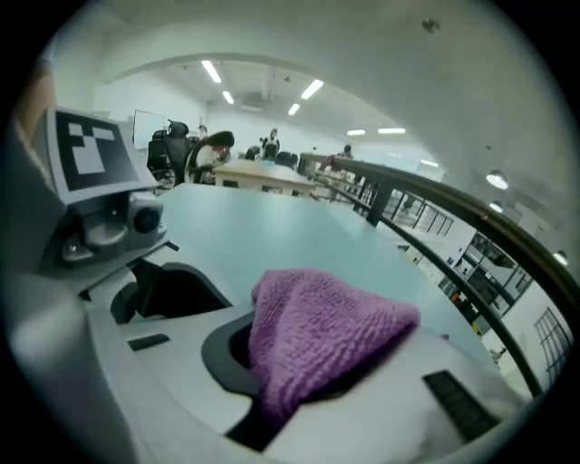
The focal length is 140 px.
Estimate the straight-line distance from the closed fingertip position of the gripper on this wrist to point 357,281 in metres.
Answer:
0.21

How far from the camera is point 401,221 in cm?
329.7

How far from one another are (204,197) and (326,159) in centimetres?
100.6

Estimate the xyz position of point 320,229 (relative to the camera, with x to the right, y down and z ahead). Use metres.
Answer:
(0.089, 0.001, 0.397)

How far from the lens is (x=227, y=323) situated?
0.202ft

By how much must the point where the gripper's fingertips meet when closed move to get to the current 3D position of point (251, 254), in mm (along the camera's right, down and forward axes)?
(-64, -7, 138)

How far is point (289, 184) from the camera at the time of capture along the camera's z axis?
41.02 inches

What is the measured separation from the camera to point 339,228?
43.3cm

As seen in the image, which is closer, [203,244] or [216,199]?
[203,244]

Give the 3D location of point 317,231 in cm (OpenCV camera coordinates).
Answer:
(7.9, 0.6, 38.4)

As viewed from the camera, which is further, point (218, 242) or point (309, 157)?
point (309, 157)

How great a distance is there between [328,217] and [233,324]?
48.4 centimetres

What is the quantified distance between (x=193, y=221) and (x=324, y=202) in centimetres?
57.7

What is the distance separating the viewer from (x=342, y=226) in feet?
1.50

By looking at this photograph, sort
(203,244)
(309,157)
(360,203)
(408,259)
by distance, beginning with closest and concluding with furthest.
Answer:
(203,244) < (408,259) < (360,203) < (309,157)

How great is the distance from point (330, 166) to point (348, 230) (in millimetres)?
851

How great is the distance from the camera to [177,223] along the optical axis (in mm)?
260

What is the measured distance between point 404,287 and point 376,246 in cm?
16.5

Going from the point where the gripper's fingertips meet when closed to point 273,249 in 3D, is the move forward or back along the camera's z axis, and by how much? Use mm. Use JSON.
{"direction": "forward", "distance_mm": 163}

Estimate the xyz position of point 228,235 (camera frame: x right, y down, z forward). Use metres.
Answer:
(-0.129, 0.012, 0.274)

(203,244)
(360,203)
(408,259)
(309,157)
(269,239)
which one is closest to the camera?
(203,244)

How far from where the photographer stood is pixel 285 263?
244 mm

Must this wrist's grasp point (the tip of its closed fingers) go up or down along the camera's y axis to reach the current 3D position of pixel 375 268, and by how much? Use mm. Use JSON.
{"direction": "down", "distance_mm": 42}

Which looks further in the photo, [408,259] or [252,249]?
[408,259]

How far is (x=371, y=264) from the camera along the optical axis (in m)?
0.30

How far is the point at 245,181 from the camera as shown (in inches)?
38.90

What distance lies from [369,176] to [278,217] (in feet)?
2.03
